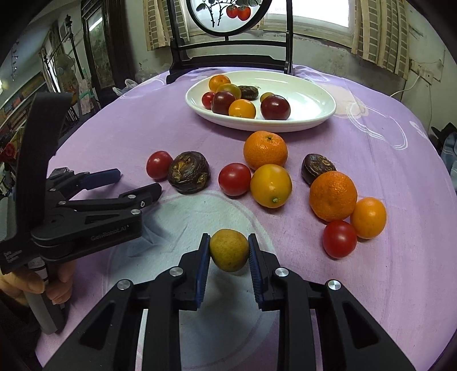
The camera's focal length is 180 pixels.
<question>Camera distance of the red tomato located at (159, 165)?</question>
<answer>18 cm.</answer>
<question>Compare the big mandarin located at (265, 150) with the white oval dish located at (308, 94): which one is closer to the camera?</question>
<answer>The big mandarin.</answer>
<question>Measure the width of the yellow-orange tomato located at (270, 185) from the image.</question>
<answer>3 cm.</answer>
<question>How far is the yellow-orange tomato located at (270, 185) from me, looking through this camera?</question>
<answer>13 cm.</answer>
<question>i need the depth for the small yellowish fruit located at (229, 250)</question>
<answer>10 cm.</answer>
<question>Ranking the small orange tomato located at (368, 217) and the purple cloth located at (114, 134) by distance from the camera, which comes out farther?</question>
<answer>The purple cloth.</answer>
